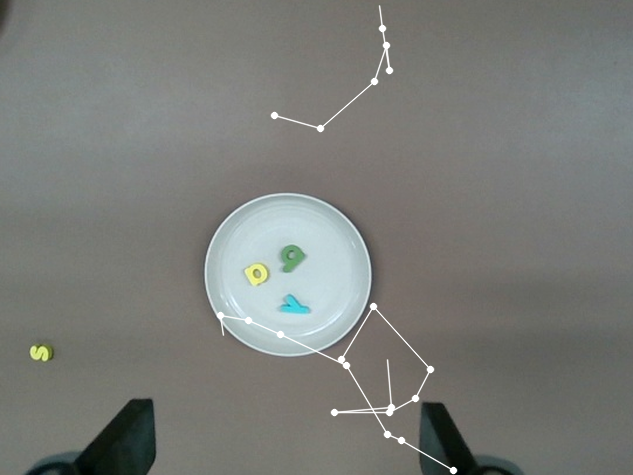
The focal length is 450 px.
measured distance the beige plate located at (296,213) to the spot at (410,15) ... 10 inches
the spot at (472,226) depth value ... 21 inches
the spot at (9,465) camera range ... 25 inches
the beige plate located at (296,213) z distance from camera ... 21 inches
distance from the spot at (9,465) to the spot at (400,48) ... 30 inches
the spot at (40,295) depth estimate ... 23 inches
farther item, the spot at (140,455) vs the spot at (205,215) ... the spot at (205,215)
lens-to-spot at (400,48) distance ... 20 inches
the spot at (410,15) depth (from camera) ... 20 inches
